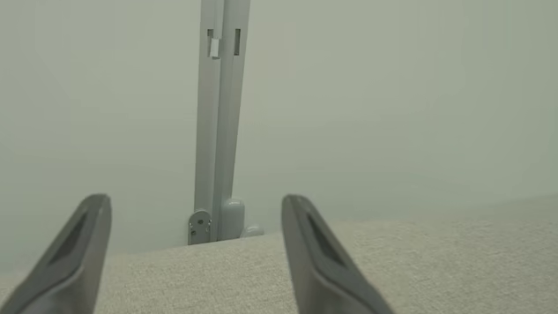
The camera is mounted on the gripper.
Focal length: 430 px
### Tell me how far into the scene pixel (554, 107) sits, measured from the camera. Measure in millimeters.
Close to 932 millimeters.

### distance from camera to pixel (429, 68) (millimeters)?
Roughly 761 millimeters from the viewpoint.

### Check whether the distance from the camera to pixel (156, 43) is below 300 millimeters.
No

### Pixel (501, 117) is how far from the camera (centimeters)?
Looks like 88.0 centimeters.

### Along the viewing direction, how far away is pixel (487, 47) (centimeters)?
About 79.7 centimeters from the camera.

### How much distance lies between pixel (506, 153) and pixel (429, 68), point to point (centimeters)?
About 28.4 centimeters apart.

